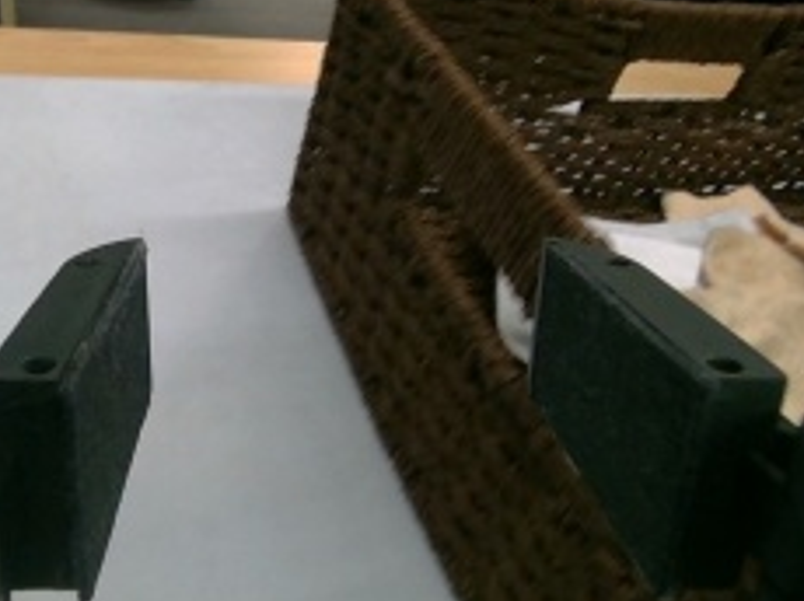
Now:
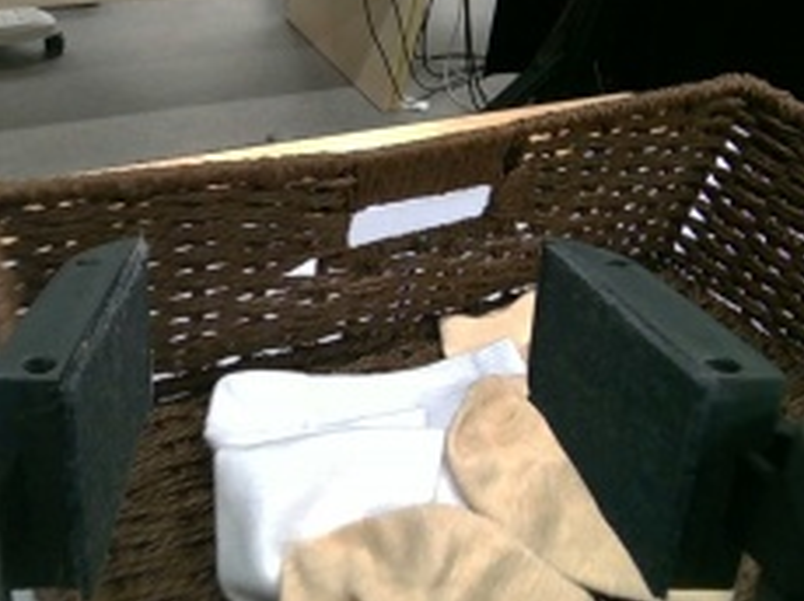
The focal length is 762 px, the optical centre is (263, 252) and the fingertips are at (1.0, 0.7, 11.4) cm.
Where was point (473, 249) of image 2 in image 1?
[713, 128]
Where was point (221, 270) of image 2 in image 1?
[507, 89]
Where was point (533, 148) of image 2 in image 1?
[792, 37]
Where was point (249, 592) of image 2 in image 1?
[522, 335]
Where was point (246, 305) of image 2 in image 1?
[516, 129]
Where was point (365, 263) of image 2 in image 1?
[621, 116]
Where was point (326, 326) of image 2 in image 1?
[569, 173]
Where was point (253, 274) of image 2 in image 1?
[529, 100]
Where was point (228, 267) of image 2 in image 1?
[513, 87]
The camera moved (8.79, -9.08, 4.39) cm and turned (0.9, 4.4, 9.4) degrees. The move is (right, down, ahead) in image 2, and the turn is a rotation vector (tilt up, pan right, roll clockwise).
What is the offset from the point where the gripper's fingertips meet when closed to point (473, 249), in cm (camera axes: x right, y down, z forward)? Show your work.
In image 1: (713, 128)
Lens distortion: small
Corrected for the turn = (713, 128) rotated by (-0.9, -4.4, -9.4) degrees = (613, 81)
Shift in y = 81 − 249 = -168 px
Pixels from centre = 81 − 252 = -171 px
Depth = (focal length × move down − pixels from centre × move ahead) / shift = (762 × (-9.08) − (-171) × 4.39) / (-168) = (-6918.96 − (-750.69)) / (-168) = -6168.27 / (-168) = 36.7 cm
Right of the camera = (x − centre x) × depth / focal length = (473 − 263) × 36.7 / 762 = 10.1 cm
Down from the camera = (y − centre y) × depth / focal length = (249 − 252) × 36.7 / 762 = -0.1 cm
Offset = (right, down, depth) − fingertips = (10.1, -0.1, 36.7) − (1.0, 0.7, 11.4) = (9.1, -0.8, 25.3) cm
Would closing now pinch that exact spot? no
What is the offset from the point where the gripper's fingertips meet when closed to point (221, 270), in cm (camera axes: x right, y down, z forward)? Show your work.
In image 1: (507, 89)
Lens distortion: small
Corrected for the turn = (507, 89) rotated by (-0.9, -4.4, -9.4) degrees = (415, 73)
Shift in y = 73 − 270 = -197 px
Pixels from centre = 73 − 252 = -179 px
Depth = (focal length × move down − pixels from centre × move ahead) / shift = (762 × (-9.08) − (-179) × 4.39) / (-197) = (-6918.96 − (-785.81)) / (-197) = -6133.15 / (-197) = 31.1 cm
Right of the camera = (x − centre x) × depth / focal length = (221 − 263) × 31.1 / 762 = -1.7 cm
Down from the camera = (y − centre y) × depth / focal length = (270 − 252) × 31.1 / 762 = 0.7 cm
Offset = (right, down, depth) − fingertips = (-1.7, 0.7, 31.1) − (1.0, 0.7, 11.4) = (-2.7, 0.0, 19.7) cm
Would closing now pinch that exact spot? no
